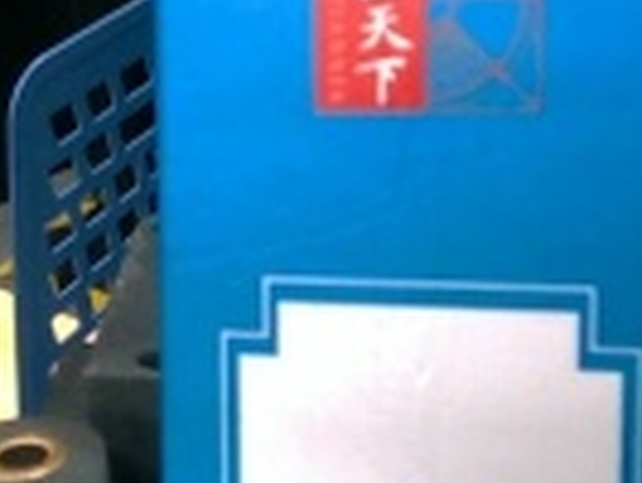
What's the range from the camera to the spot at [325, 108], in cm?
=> Somewhere near 6.6cm.
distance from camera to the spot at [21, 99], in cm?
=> Roughly 33.6cm.
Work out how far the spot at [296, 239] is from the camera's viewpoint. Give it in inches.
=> The spot at [296, 239] sits about 2.7in away.
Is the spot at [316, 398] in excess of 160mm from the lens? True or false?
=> false
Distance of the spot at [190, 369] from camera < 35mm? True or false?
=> false
